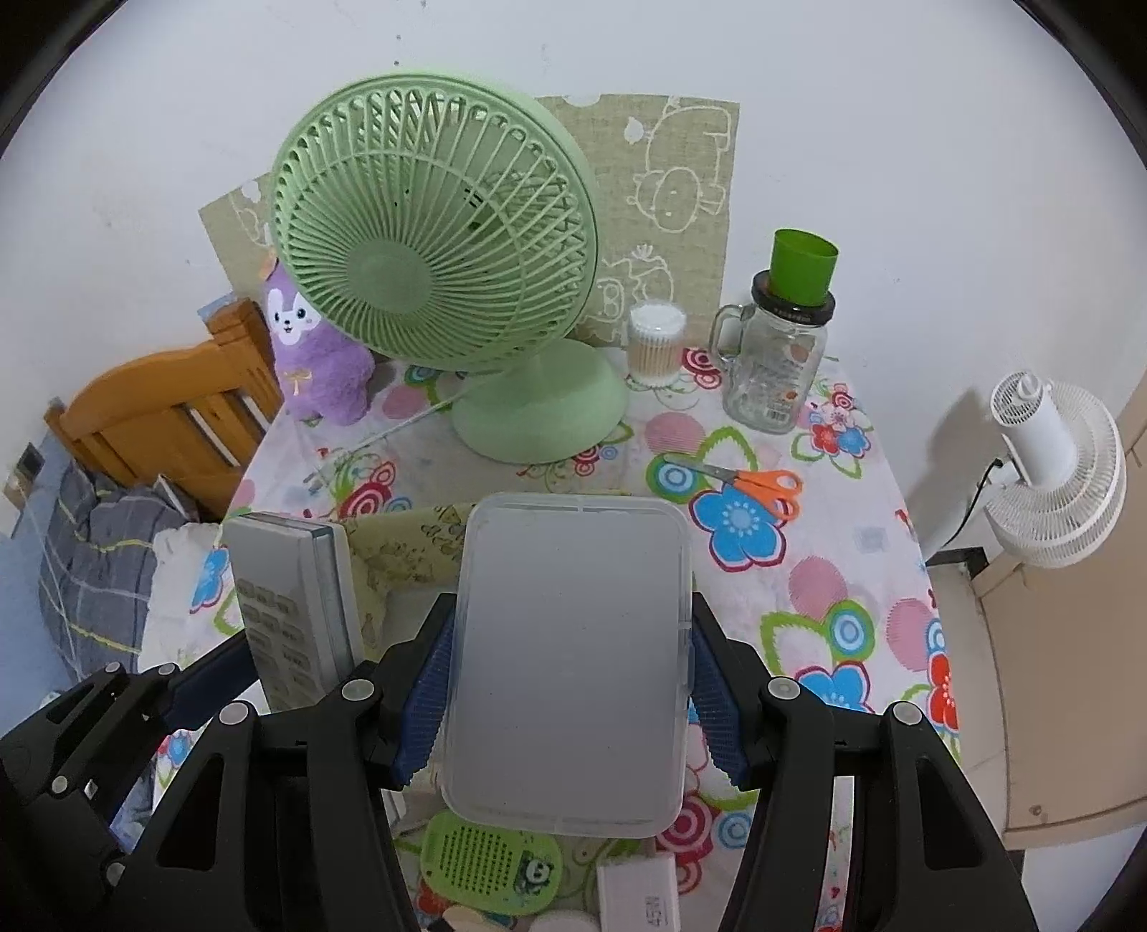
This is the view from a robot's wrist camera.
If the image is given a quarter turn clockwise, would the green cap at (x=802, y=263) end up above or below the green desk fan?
Below
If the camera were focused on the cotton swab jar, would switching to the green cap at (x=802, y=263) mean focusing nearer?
Yes
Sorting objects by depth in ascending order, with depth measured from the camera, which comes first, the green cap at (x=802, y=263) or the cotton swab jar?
The green cap
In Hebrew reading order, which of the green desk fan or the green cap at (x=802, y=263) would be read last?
The green desk fan
